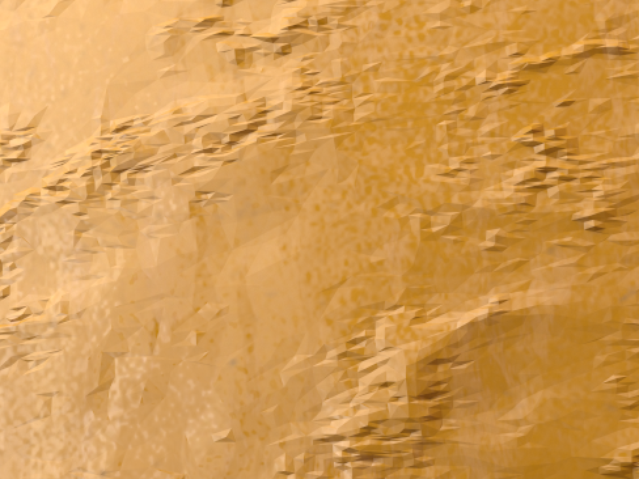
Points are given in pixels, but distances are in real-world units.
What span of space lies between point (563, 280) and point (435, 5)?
0.90 feet

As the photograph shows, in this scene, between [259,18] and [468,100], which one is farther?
[259,18]

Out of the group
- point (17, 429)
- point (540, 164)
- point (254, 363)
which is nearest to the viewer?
point (540, 164)

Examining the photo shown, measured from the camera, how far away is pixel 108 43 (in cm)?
114

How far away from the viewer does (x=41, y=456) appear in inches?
44.1

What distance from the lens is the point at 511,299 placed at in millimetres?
975

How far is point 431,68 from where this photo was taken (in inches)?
40.4

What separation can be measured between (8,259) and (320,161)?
1.00ft

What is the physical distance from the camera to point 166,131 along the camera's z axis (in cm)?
111

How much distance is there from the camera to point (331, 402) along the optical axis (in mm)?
1025

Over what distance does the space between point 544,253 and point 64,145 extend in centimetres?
46

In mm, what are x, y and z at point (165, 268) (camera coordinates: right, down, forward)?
(-133, 29, 1097)

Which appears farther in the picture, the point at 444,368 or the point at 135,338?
the point at 135,338

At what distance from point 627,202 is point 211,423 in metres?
0.42

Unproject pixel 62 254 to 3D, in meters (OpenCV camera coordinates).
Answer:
(-0.22, 0.02, 1.14)

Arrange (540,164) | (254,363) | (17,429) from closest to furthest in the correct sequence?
(540,164)
(254,363)
(17,429)

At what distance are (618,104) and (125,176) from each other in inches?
17.9

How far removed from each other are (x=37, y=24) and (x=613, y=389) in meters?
0.64

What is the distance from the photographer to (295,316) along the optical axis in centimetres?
105

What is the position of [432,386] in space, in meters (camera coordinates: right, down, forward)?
(0.10, 0.13, 0.99)

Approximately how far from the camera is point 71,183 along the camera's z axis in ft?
3.73

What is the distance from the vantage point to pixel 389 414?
999 millimetres

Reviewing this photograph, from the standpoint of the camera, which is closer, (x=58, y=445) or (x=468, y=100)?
(x=468, y=100)
